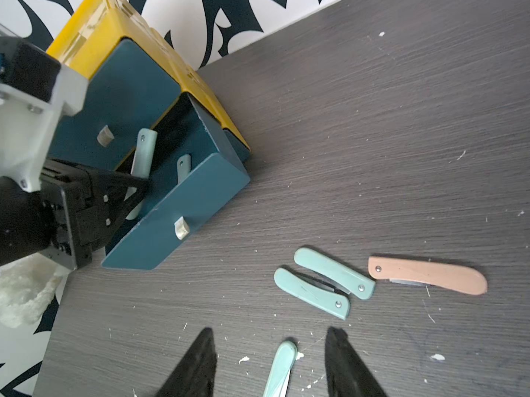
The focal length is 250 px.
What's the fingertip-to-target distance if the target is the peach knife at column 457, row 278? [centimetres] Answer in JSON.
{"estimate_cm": 21.8}
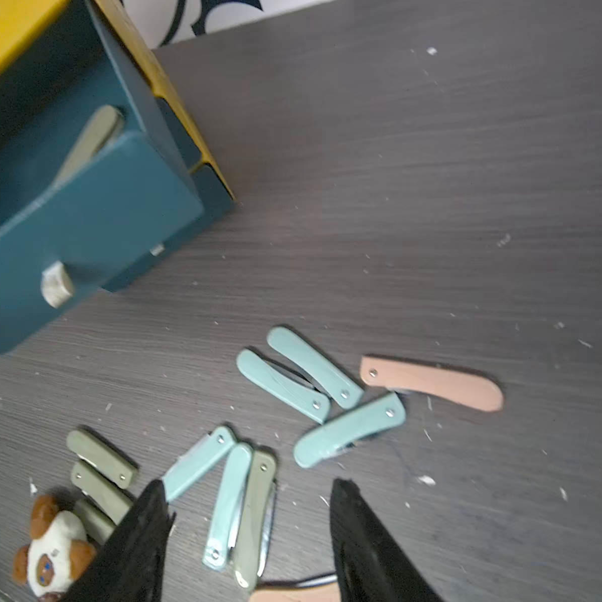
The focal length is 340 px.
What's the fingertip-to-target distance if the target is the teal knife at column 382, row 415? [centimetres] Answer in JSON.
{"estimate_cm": 20.5}
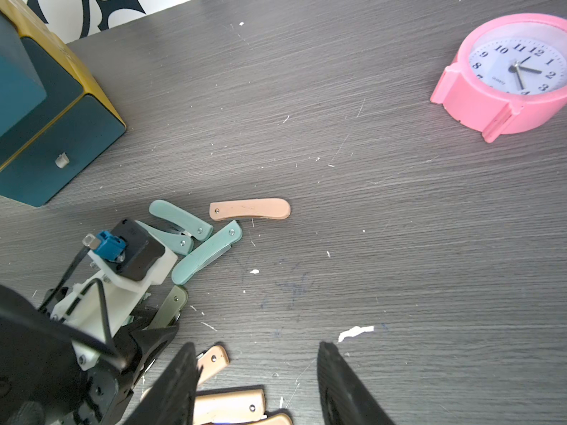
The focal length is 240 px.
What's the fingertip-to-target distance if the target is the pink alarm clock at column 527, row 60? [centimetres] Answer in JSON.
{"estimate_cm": 32.9}
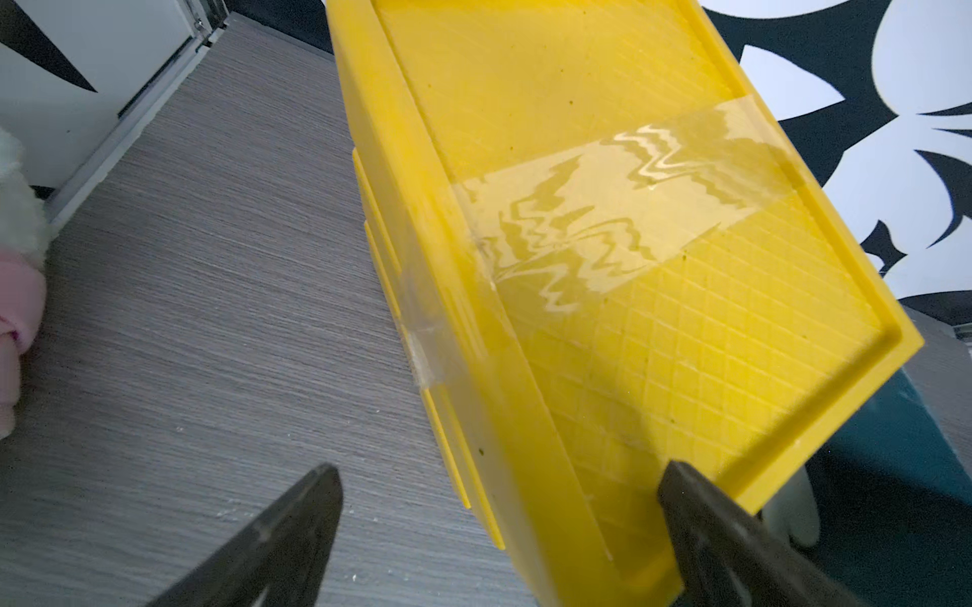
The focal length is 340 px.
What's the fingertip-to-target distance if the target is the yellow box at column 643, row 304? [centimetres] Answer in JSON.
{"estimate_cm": 7.0}
